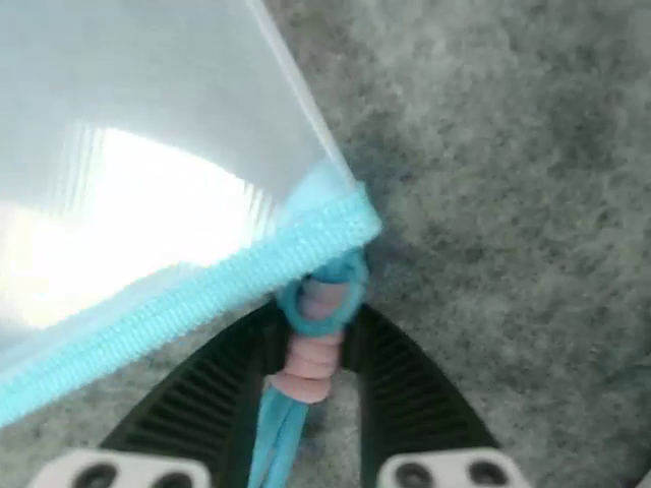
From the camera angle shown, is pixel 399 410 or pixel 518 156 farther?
pixel 518 156

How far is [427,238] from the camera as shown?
11.7cm

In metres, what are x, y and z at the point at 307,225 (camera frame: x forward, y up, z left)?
(0.102, 0.004, 0.006)

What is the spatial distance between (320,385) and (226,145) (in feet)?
0.212

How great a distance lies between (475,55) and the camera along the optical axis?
10.8 centimetres

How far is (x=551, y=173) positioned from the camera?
0.113 meters

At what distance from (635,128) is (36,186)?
5.77 inches

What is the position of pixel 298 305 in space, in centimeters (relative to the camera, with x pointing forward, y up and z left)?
(11.4, -1.5, 0.9)

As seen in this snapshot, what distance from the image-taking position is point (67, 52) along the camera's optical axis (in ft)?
0.348

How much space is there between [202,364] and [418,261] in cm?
5.8

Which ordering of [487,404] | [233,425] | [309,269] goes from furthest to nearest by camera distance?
[487,404]
[309,269]
[233,425]

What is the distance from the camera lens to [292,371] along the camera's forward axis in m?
0.118

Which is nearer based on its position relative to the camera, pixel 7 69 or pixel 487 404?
pixel 7 69

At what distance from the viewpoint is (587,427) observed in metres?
0.131

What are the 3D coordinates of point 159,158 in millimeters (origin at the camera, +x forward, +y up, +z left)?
(111, 21, 43)

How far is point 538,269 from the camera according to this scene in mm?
119

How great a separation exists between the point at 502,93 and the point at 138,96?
8.6 cm

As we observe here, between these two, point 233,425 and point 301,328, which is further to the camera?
point 301,328

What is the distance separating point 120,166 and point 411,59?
0.074 metres

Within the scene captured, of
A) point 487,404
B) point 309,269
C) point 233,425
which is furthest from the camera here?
point 487,404

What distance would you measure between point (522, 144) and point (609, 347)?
6.1cm

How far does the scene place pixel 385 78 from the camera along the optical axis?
0.109 meters

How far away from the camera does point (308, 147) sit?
0.366 ft
